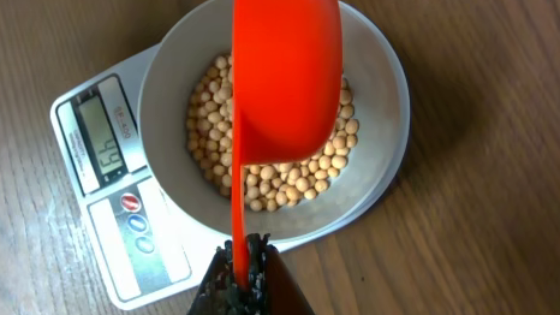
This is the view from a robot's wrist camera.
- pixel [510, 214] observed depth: 24.9 centimeters
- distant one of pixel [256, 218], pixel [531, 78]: pixel [531, 78]
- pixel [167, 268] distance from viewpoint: 23.8 centimeters
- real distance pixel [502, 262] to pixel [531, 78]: 11.2 centimeters
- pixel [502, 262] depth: 24.7 centimeters
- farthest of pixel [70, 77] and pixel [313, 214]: pixel [70, 77]
